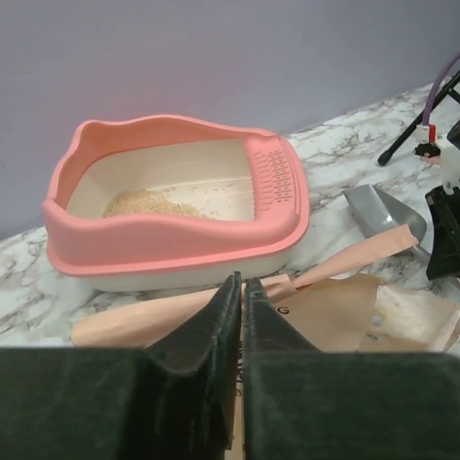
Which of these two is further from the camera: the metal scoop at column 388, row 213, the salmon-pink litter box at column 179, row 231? metal scoop
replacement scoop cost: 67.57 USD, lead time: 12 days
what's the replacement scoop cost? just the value 67.57 USD
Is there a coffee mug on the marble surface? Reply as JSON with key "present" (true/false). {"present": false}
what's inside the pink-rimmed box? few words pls a small pile of beige granules
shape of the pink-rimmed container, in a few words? rounded rectangle, open top
